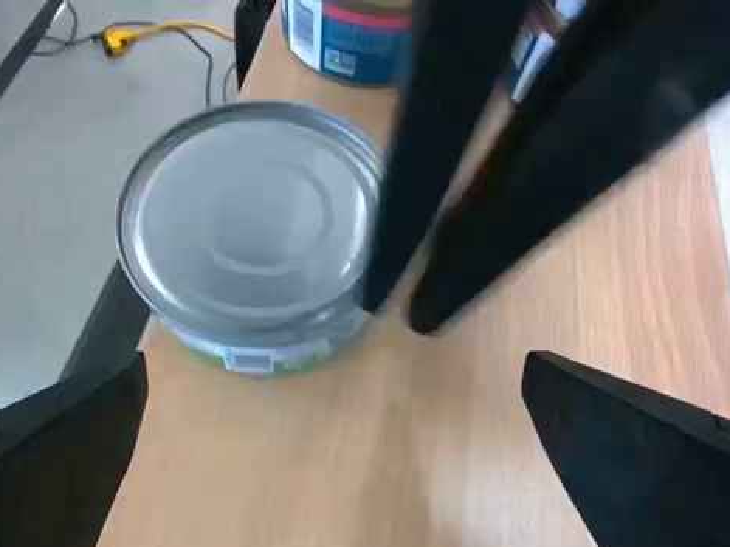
Aligning the TCP with the silver-grey tin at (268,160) requires a shift to the left.
The silver-grey tin lies ahead of the gripper tips, along the gripper axis, by 5.6 centimetres.
